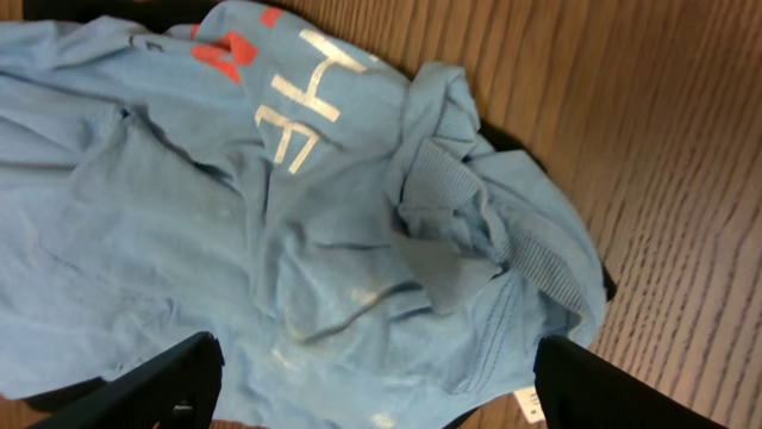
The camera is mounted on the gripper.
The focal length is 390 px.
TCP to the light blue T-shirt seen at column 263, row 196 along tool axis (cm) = 8.2
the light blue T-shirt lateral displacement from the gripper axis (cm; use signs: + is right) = -4.9
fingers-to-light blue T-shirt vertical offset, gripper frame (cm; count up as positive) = 0.9
